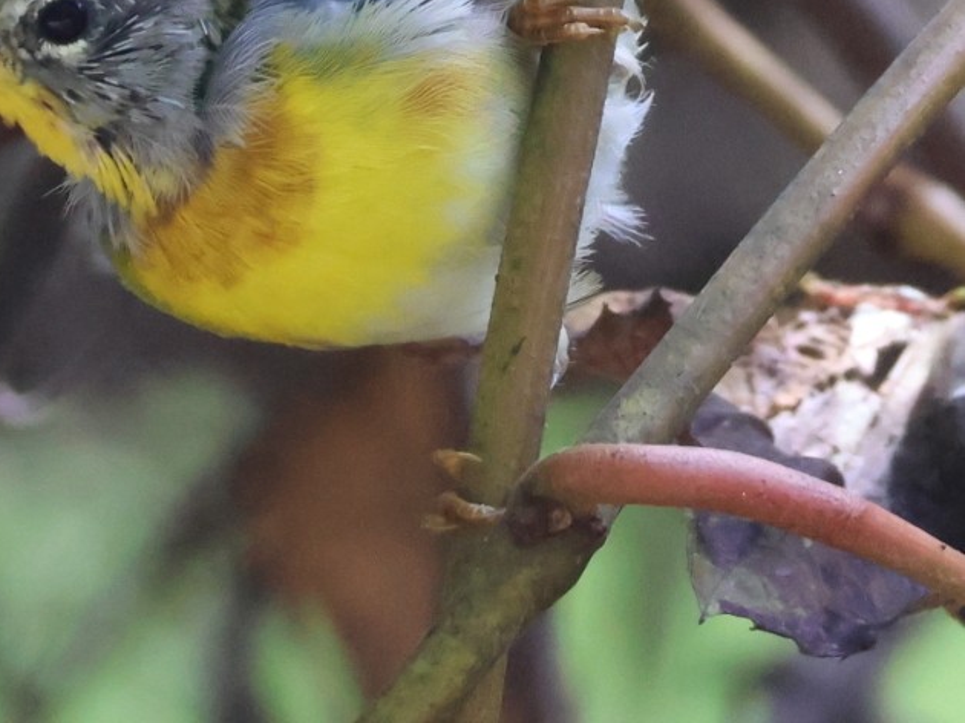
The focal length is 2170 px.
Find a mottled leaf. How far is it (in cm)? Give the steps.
Position in the image: (838, 435)
Edges: (783, 634), (878, 288)
Size in the image = √((878 − 783)² + (634 − 288)²) = 359 px
True size ≈ 3.6 cm
Distance = focal length × true size / size in the image = 2170 × 3.6 / 359 = 21.8 cm
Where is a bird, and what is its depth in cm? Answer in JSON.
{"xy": [310, 81], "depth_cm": 20.9}
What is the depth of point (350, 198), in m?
0.206
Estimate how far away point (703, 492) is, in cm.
16.4
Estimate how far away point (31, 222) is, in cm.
29.5
